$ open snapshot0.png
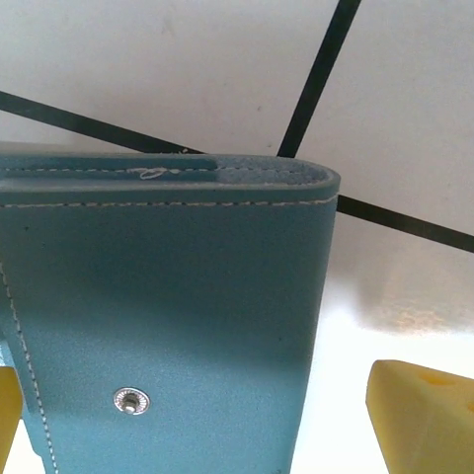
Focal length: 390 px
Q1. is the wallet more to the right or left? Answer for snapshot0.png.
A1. Left.

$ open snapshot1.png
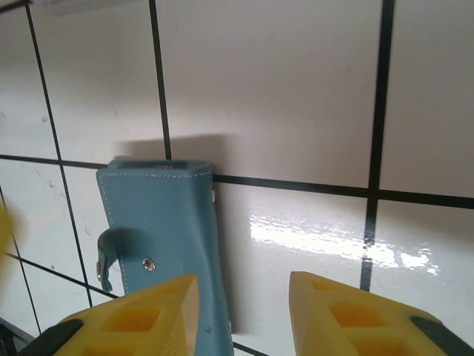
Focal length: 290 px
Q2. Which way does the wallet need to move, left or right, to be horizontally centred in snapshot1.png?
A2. Right.

